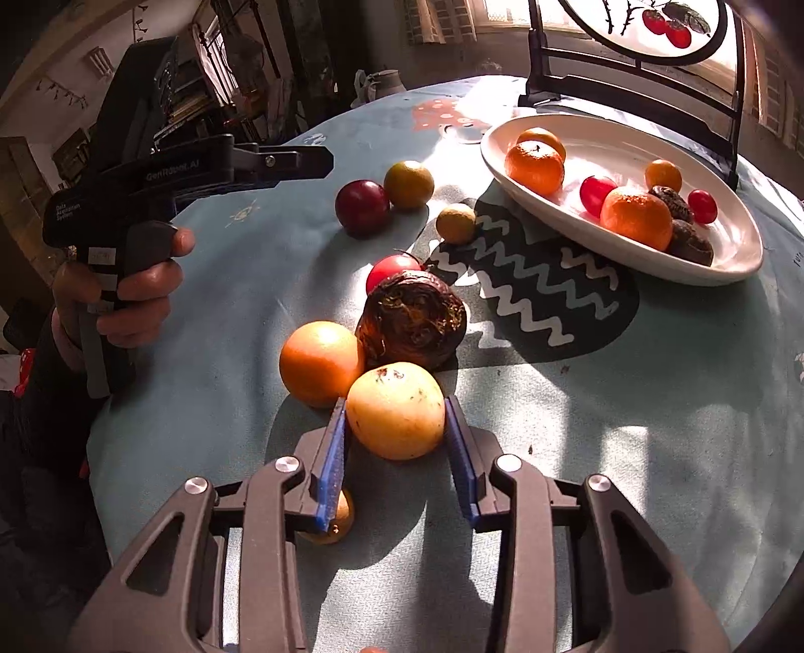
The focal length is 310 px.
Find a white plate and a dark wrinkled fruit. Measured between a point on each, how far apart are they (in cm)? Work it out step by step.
White plate: pixel (615, 150), depth: about 22.4 cm
Dark wrinkled fruit: pixel (414, 320), depth: about 12.7 cm
Difference in the image plane: about 28.6 cm
Depth difference = 22.4 - 12.7 = 9.7 cm
Total distance = sqrt(difference in the image plane^2 + depth difference^2) = sqrt(28.6^2 + 9.7^2) = 30.2 cm
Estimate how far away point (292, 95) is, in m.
1.41
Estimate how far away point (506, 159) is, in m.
0.19
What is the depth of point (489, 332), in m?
0.15
